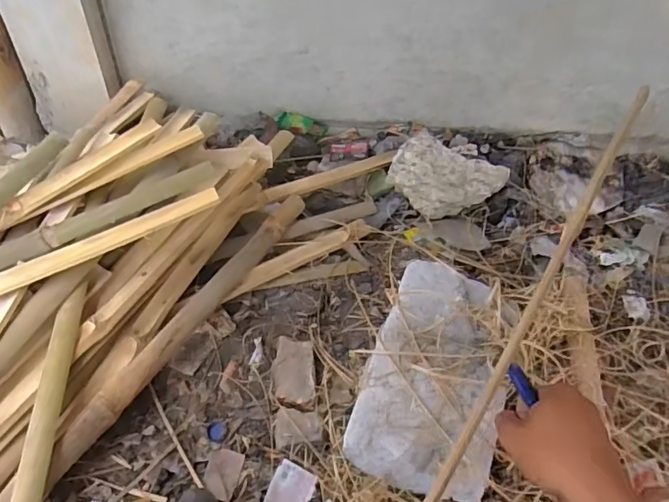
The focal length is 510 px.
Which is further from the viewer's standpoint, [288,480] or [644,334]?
[644,334]

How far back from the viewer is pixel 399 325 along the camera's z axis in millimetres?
805

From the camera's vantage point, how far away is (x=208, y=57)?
1.08 metres

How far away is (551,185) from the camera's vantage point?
3.615ft

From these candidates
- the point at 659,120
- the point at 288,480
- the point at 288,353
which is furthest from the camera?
the point at 659,120

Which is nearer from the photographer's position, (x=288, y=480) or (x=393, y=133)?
(x=288, y=480)

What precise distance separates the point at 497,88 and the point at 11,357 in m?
1.04

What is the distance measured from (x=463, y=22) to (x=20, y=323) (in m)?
0.94

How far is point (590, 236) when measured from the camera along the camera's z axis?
108.8cm

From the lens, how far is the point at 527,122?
3.858 feet

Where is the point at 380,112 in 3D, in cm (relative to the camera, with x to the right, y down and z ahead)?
(10.5, -31.7, 117.5)

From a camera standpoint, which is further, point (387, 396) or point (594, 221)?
point (594, 221)

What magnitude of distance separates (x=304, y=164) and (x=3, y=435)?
2.492 ft

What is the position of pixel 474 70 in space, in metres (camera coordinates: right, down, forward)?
(0.295, -0.382, 1.092)

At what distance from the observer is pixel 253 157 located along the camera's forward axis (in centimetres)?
92.9

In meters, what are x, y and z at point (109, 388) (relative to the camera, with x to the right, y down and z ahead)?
(-0.323, 0.196, 0.723)

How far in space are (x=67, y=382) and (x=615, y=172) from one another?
1.17 m

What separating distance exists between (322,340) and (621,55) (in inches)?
32.98

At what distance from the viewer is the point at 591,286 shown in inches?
39.20

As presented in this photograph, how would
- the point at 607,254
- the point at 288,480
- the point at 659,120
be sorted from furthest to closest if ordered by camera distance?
1. the point at 659,120
2. the point at 607,254
3. the point at 288,480

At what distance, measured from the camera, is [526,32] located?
3.377ft

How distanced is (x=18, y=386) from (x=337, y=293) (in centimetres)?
51.5

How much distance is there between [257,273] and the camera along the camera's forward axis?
0.92 m
